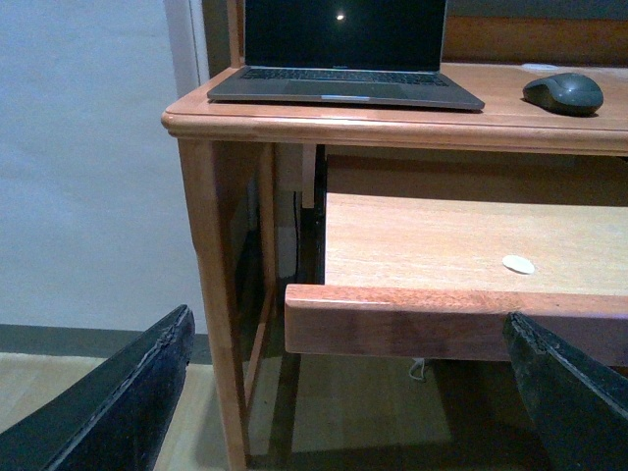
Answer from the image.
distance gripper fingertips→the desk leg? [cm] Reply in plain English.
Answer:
Something like 43.4 centimetres.
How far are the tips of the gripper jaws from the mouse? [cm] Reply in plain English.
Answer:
I estimate 43.5 centimetres.
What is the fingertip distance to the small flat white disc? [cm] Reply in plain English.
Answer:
roughly 26.5 centimetres
